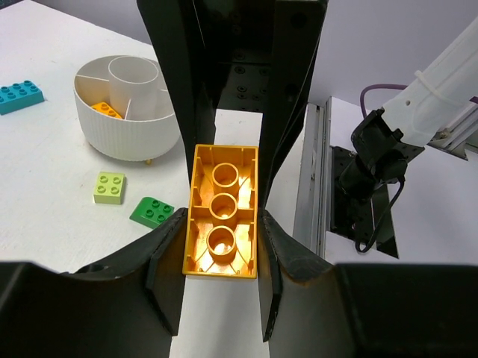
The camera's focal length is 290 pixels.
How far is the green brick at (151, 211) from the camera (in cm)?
37.6
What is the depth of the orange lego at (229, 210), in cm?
14.1
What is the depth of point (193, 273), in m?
0.124
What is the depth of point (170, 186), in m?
0.427
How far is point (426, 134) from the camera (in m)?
0.377
